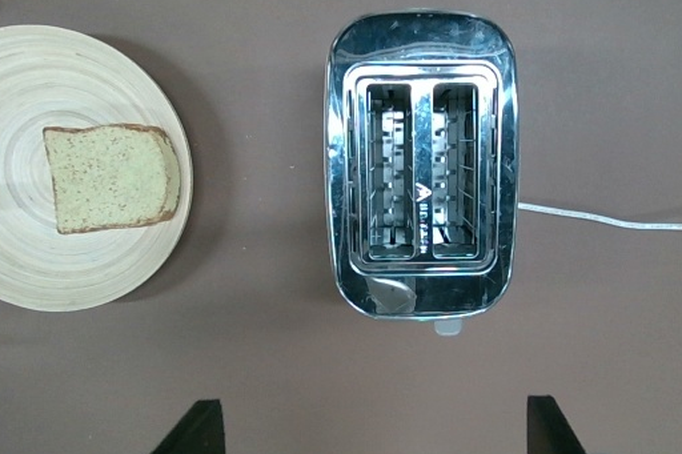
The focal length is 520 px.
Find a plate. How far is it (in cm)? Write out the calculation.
Position in the image: (47, 76)
Edge pixels: (85, 36), (85, 308)
Apparent size = 308 - 36 = 272 px
Actual size ≈ 29.0 cm
Depth = focal length × actual size / apparent size = 520 × 29.0 / 272 = 55.4 cm
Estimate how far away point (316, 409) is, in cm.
62.7
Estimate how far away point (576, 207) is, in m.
0.60
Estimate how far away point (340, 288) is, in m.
0.43
